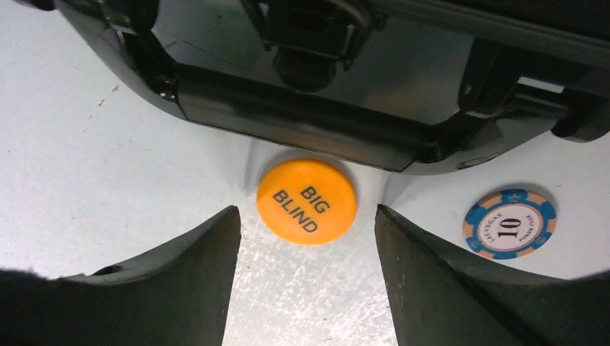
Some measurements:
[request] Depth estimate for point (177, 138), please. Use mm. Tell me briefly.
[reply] Estimated at 146 mm.
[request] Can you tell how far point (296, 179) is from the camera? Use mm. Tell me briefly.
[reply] Looks like 143 mm.
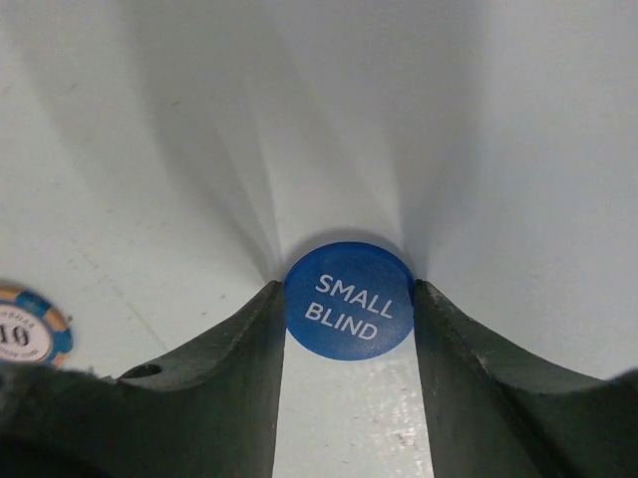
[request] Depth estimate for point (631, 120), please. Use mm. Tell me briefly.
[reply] Estimated at 118 mm.
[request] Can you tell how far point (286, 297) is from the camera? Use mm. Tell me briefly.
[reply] Looks like 149 mm.
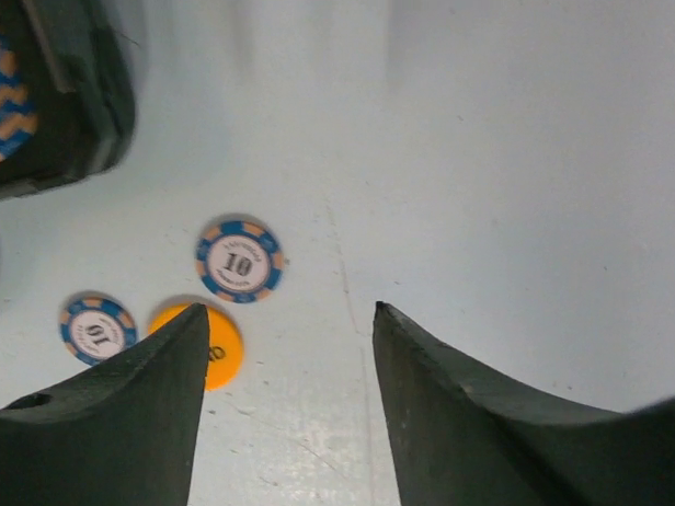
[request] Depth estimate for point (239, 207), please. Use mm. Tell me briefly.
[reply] Estimated at 204 mm.
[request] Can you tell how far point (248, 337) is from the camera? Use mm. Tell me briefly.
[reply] Looks like 228 mm.
